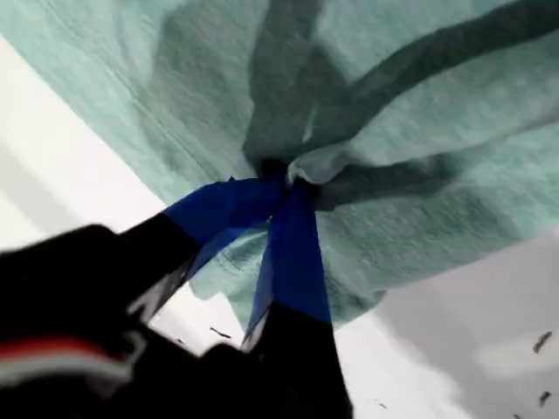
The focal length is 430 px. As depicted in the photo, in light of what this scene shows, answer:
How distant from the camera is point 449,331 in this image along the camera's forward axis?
15.9 centimetres

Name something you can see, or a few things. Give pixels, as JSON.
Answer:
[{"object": "tshirt", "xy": [393, 131]}]
